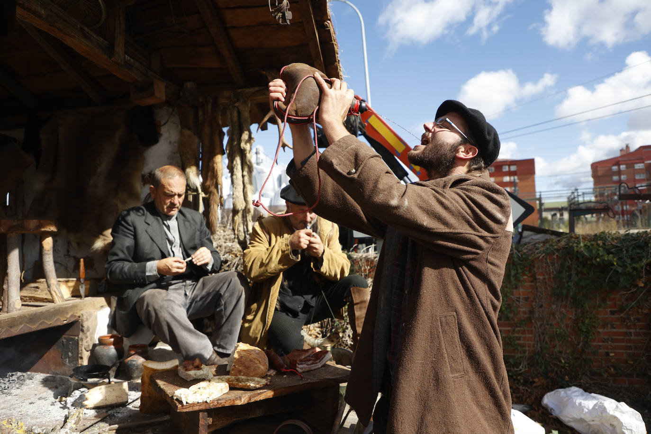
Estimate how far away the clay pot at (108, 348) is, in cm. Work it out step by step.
Opposite edges: (110, 334), (110, 366)
Real size ≈ 27.8 cm
Apparent size = 366 - 334 = 32 px
Focal length ≈ 420 px
Depth = focal length * real size / apparent size = 420 * 27.8 / 32 = 364.9 cm
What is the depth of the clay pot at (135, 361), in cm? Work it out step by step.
Opposite edges: (141, 343), (129, 379)
Real size ≈ 31.0 cm
Apparent size = sqrt((141 - 129)^2 + (379 - 343)^2) = 38 px
Depth = focal length * real size / apparent size = 420 * 31.0 / 38 = 342.6 cm
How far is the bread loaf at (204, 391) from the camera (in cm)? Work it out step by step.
Opposite edges: (173, 398), (228, 387)
Real size ≈ 29.1 cm
Apparent size = sqrt((228 - 173)^2 + (398 - 387)^2) = 56 px
Depth = focal length * real size / apparent size = 420 * 29.1 / 56 = 218.2 cm
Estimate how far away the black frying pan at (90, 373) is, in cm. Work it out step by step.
Opposite edges: (71, 374), (109, 370)
Real size ≈ 31.2 cm
Apparent size = sqrt((109 - 71)^2 + (374 - 370)^2) = 38 px
Depth = focal length * real size / apparent size = 420 * 31.2 / 38 = 344.8 cm
